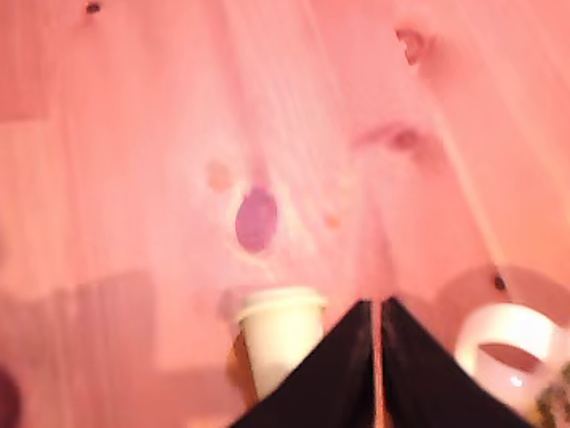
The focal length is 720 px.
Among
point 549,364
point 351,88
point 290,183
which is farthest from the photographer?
point 351,88

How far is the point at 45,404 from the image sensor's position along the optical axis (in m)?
0.281

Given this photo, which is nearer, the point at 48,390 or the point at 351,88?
the point at 48,390

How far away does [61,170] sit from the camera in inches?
13.10

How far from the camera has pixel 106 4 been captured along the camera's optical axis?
0.388m

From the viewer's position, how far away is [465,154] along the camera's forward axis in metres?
0.364

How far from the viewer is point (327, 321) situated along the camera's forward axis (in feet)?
1.016

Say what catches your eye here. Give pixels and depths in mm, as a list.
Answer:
- capsule (277, 332): 287 mm

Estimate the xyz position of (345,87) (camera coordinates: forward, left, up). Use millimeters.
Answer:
(378, -32, 67)

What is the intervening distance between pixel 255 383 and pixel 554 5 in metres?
0.300

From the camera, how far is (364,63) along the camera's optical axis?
0.388 metres

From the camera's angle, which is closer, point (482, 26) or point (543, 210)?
point (543, 210)

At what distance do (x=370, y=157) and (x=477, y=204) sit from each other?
5.8 centimetres

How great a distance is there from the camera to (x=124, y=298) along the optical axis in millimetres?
305

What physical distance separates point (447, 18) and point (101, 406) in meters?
0.281

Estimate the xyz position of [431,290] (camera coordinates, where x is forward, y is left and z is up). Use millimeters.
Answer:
(322, -65, -34)

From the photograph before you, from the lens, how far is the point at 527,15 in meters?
0.424

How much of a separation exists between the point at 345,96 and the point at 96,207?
136 millimetres
